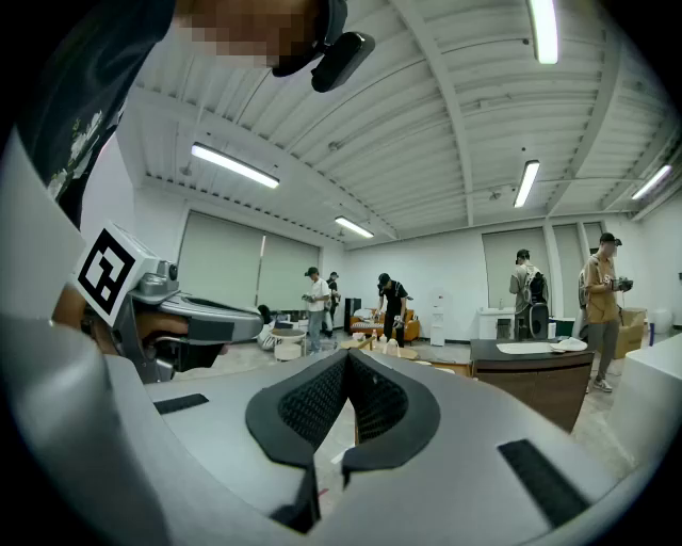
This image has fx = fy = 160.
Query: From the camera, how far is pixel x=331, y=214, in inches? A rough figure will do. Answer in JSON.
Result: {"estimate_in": 136}
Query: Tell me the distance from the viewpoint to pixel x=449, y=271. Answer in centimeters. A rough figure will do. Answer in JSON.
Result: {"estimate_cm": 340}
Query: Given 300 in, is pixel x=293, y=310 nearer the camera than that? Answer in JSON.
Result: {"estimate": true}
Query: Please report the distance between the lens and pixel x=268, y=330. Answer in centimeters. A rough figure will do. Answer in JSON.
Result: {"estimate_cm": 302}
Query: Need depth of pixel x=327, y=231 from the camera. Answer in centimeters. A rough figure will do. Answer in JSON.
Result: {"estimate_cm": 447}
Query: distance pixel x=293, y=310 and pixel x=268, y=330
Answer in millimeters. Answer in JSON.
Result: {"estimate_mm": 1034}
